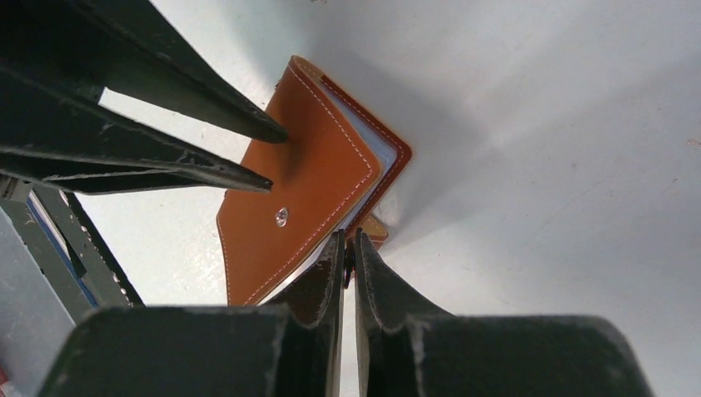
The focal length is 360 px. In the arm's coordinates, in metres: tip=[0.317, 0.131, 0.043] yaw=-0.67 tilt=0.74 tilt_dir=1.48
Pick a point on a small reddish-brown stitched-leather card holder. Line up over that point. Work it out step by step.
Small reddish-brown stitched-leather card holder: pixel (331, 169)
Where the gripper would land: (380, 215)
Error right in the image: about -0.006 m
Error up in the image: about 0.030 m
Image right, in the arm's axes = (cos(yaw), sin(yaw)) = (cos(-0.67), sin(-0.67)) = (0.784, -0.621)
Image up, in the arm's axes = (-sin(yaw), cos(yaw)) = (0.621, 0.784)
Move = error right * image right + error up * image up = -0.006 * (0.784, -0.621) + 0.030 * (0.621, 0.784) = (0.014, 0.027) m
Goal = tip + move = (0.317, 0.131) + (0.014, 0.027) = (0.331, 0.158) m
Distance to move = sqrt(0.014^2 + 0.027^2) = 0.030 m
Lined up before moving (within 0.02 m)? 0.030 >= 0.02, so no
